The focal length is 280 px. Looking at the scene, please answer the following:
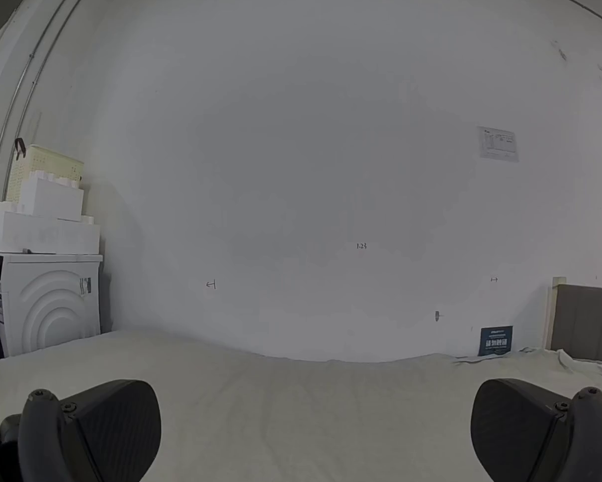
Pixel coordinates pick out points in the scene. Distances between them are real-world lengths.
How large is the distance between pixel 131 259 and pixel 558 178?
2.222 metres

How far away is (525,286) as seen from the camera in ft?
3.317

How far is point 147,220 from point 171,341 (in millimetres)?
602

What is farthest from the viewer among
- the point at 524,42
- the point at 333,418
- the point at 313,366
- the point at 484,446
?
the point at 524,42

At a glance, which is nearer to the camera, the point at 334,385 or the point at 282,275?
the point at 334,385

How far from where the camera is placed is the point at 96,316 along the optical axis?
3.676 ft

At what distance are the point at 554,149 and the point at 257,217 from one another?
1.556 metres

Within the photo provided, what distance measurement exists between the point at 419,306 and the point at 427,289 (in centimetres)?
7.8

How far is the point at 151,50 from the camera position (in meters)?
1.380

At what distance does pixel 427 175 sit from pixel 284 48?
3.162ft

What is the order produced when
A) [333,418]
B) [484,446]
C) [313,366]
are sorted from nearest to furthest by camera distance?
[484,446] < [333,418] < [313,366]

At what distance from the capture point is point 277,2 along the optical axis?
1283mm

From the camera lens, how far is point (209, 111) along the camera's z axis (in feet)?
4.165

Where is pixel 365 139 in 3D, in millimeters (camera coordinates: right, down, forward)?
(279, -448, 1160)

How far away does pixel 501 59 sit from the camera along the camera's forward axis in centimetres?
108.1

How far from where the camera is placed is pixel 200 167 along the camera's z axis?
4.111 ft

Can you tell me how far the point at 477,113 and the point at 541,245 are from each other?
709mm

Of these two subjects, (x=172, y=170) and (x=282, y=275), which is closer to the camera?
(x=282, y=275)

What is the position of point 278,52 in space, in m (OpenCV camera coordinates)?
(-0.129, -0.973, 1.246)

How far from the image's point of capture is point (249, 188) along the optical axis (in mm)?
1212

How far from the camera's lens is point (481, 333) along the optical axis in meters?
1.029

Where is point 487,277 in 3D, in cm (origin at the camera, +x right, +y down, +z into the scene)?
(81.5, 16.1, 104.7)

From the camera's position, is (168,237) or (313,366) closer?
(313,366)
